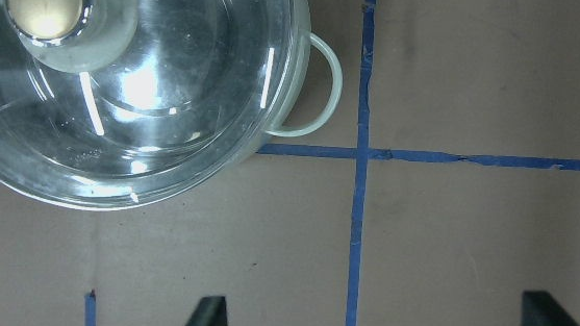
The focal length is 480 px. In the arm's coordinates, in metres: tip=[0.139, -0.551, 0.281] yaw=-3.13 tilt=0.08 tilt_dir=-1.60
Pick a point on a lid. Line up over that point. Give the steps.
Lid: pixel (193, 69)
Going straight down, the gripper lands at: (349, 182)
Offset right in the image ~ -0.123 m
Offset up in the image ~ 0.100 m
Image right, in the arm's axes = (cos(yaw), sin(yaw)) = (cos(-3.13), sin(-3.13)) = (-1.000, -0.012)
Image up, in the arm's axes = (-sin(yaw), cos(yaw)) = (0.012, -1.000)
Move = offset right * image right + offset up * image up = -0.123 * (-1.000, -0.012) + 0.100 * (0.012, -1.000) = (0.124, -0.099) m
Goal = tip + move = (0.139, -0.551) + (0.124, -0.099) = (0.263, -0.650) m
Distance to move = sqrt(0.124**2 + (-0.099)**2) = 0.159 m
Lined up before moving (within 0.02 m)? 0.159 >= 0.02, so no
